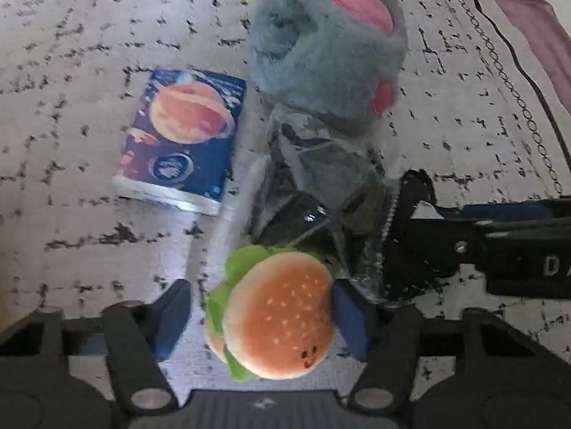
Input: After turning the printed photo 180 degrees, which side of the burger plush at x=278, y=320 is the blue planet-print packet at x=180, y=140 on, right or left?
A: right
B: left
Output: A
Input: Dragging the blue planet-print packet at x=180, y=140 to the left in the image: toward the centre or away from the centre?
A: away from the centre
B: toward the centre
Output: A
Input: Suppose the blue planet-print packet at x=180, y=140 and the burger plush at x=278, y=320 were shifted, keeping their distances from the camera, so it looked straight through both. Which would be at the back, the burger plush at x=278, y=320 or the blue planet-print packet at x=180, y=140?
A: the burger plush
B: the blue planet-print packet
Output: B
